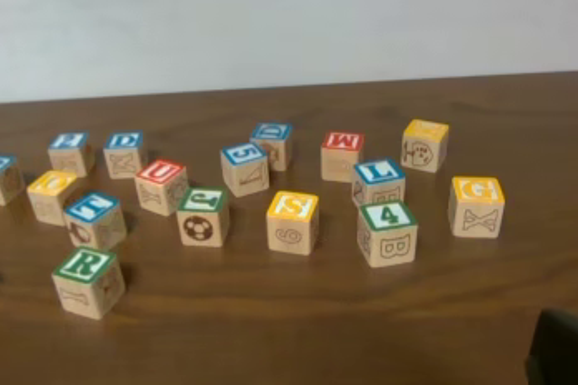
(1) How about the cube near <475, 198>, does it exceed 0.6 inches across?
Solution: Yes
